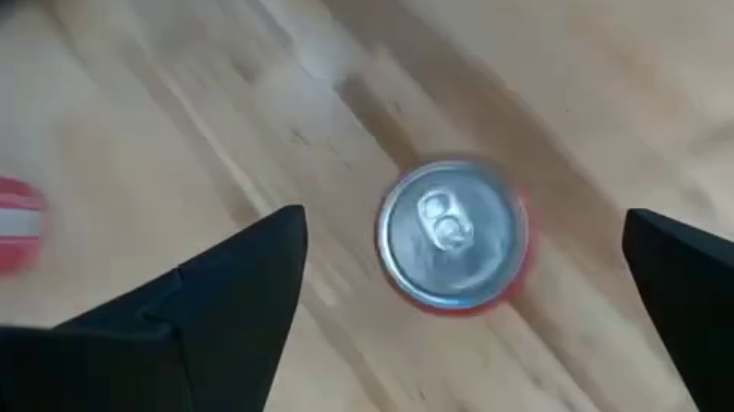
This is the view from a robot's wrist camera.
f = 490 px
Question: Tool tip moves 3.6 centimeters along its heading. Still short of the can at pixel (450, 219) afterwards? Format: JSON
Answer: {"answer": true}

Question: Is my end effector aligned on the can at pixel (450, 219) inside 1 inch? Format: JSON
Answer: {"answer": false}

